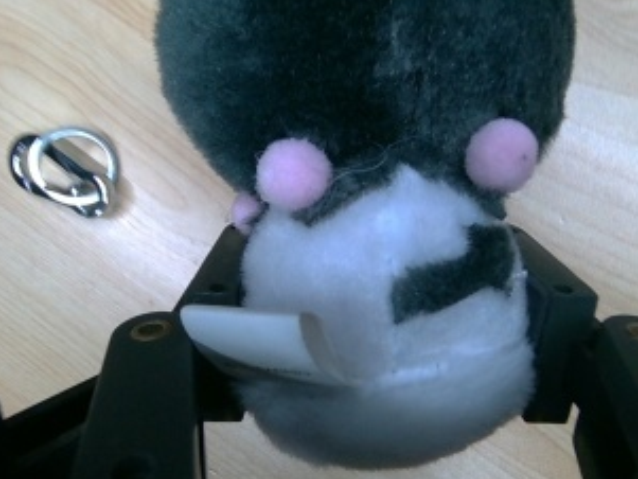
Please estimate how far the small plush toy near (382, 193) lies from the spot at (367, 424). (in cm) ~3.5 cm
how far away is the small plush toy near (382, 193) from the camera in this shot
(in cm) ~6.8 cm
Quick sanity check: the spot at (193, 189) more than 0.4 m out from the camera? nope
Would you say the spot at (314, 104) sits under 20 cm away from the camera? yep
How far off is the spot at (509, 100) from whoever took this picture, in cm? ~6.8 cm
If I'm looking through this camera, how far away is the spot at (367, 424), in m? ~0.069 m
